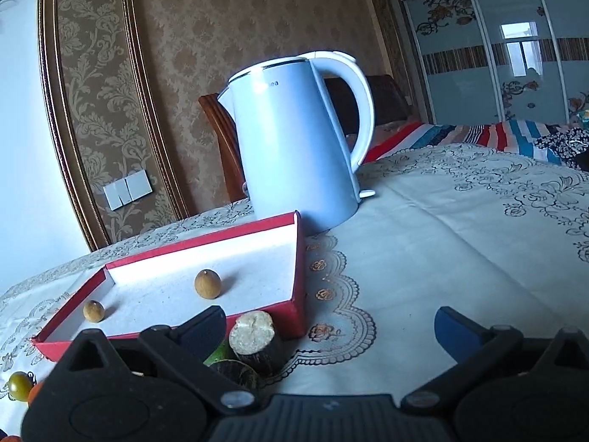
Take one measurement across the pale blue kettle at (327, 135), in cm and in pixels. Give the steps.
Actual span ≈ 19.4 cm
Endpoints: (242, 162), (374, 121)
Apparent span = √((374 - 242)² + (162 - 121)²) = 138 px
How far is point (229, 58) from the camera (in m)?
1.316
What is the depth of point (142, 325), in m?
0.287
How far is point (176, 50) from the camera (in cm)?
109.3
